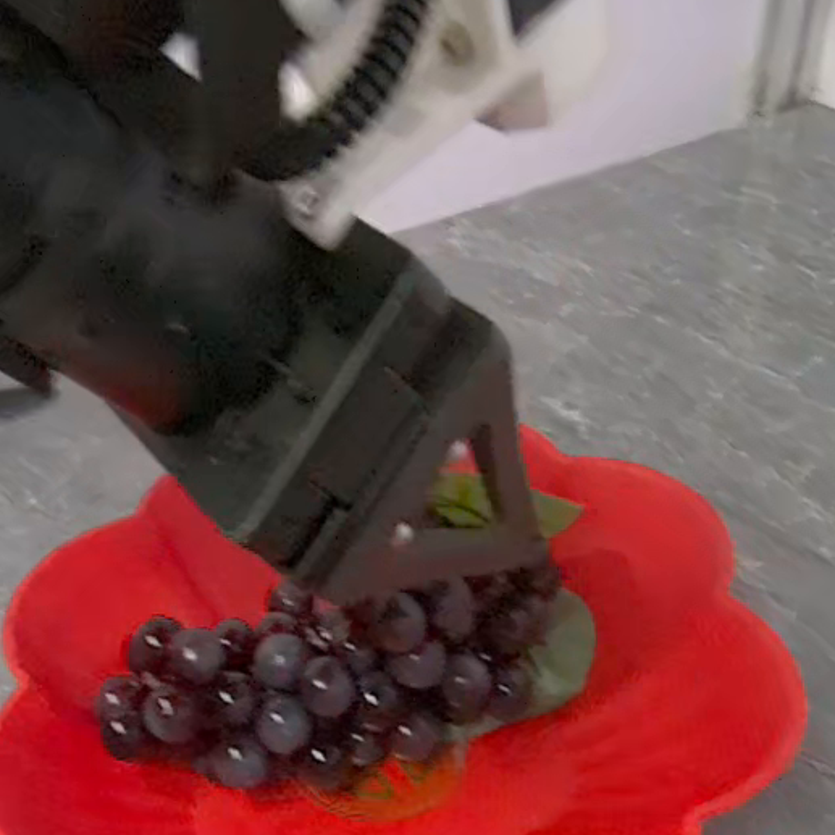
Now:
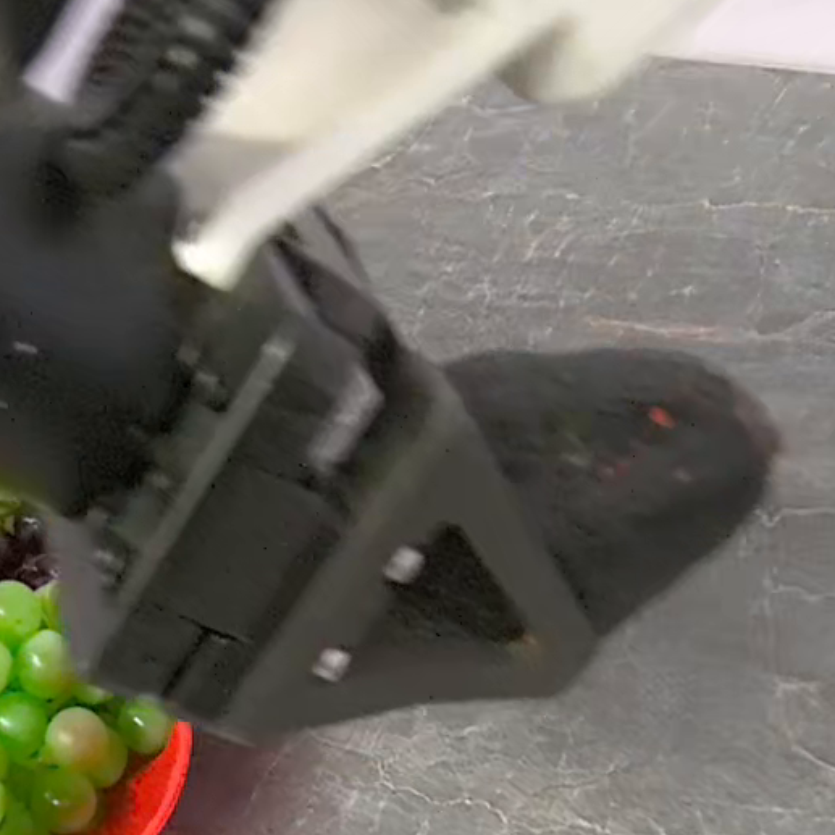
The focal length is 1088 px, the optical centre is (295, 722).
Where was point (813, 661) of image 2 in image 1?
out of view
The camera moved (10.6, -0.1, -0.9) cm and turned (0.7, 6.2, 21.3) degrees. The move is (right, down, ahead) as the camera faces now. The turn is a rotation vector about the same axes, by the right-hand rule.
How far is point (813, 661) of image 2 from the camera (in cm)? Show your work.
Same point in image 1: out of view, so can't triangulate
Depth ≈ 31.6 cm
